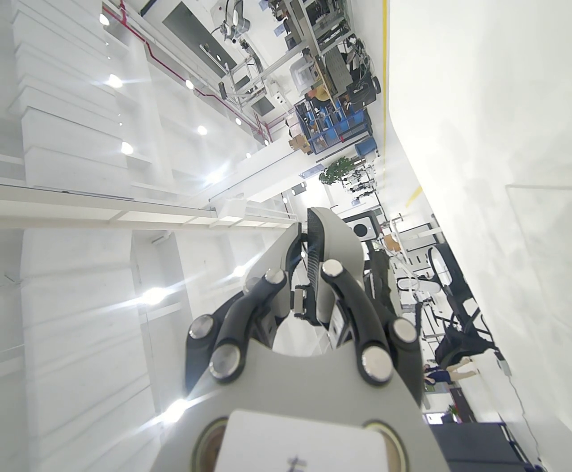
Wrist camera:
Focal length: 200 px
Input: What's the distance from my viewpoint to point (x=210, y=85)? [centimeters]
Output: 626.0 cm
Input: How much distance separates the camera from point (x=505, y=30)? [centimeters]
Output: 12.9 cm
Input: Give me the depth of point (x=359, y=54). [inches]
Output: 127.1 in
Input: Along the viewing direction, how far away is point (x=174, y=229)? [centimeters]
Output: 456.2 cm
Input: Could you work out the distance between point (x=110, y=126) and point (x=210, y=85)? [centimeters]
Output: 350.9 cm
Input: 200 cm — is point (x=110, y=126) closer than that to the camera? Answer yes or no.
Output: no
